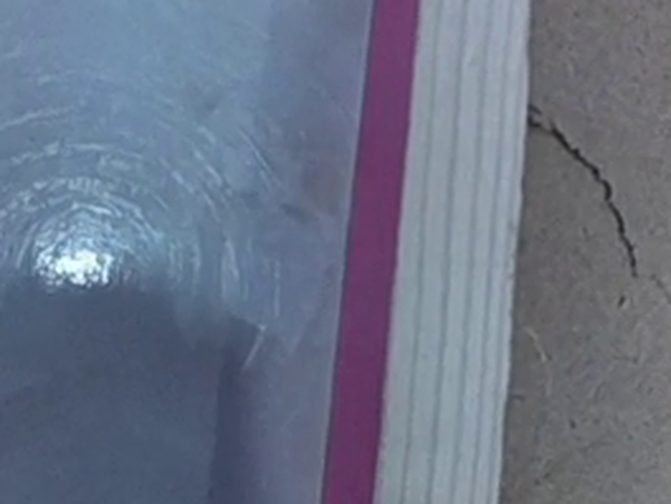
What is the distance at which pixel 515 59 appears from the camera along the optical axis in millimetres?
104

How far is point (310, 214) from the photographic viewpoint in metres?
0.112

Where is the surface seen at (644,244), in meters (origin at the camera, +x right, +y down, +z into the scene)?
(0.041, -0.001, 0.115)

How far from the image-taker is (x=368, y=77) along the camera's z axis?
0.376 ft

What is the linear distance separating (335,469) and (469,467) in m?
0.017

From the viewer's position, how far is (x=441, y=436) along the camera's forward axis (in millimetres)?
94

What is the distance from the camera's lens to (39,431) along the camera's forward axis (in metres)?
0.100

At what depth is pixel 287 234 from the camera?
0.111m

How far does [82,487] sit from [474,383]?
47mm

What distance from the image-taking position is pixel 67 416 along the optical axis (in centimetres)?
10.1

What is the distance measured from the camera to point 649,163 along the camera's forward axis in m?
0.117

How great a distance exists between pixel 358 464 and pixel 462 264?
0.025 meters

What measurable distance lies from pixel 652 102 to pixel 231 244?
0.061 m

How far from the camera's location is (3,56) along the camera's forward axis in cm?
10.4

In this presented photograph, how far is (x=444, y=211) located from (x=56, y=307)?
4.6 centimetres

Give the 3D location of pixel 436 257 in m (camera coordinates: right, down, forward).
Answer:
(0.011, 0.001, 0.097)

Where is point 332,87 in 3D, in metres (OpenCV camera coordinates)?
(0.000, -0.021, 0.115)
